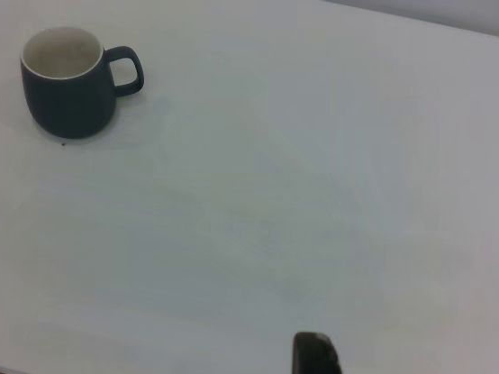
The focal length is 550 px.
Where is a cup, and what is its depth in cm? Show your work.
Location: (71, 92)
Edges: (33, 117), (102, 46)
Apparent size = sqrt((102 - 33)^2 + (117 - 46)^2) = 99 px
Physical size: about 10.5 cm
Distance from the camera = focal length * physical size / apparent size = 550 * 10.5 / 99 = 58.3 cm
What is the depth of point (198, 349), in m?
0.480
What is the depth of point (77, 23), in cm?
69.0
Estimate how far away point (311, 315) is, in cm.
50.0
